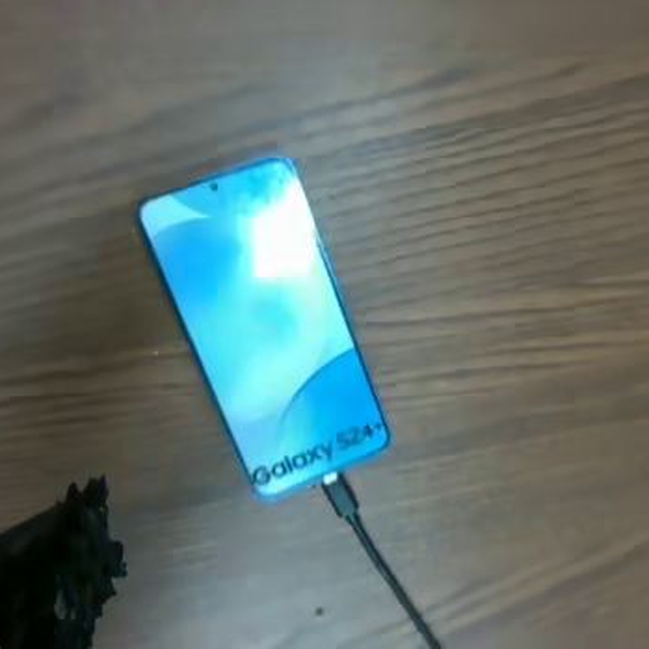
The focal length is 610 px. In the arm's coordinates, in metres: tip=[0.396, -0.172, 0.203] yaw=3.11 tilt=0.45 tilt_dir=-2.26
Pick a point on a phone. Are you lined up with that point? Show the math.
Phone: at (229, 229)
Going straight down, the gripper lands at: (274, 339)
Gap right in the image ≈ -0.020 m
Gap up in the image ≈ 0.051 m
Image right, in the arm's axes = (cos(yaw), sin(yaw)) = (cos(3.11), sin(3.11)) = (-1.000, 0.032)
Image up, in the arm's axes = (-sin(yaw), cos(yaw)) = (-0.032, -1.000)
Move = gap right × image right + gap up × image up = -0.020 × (-1.000, 0.032) + 0.051 × (-0.032, -1.000) = (0.018, -0.052) m
Goal = tip + move = (0.396, -0.172) + (0.018, -0.052) = (0.414, -0.224) m
Distance to move = √(0.018² + (-0.052)²) = 0.055 m
Lined up (within 0.02 m)? 0.055 ≥ 0.02, so no
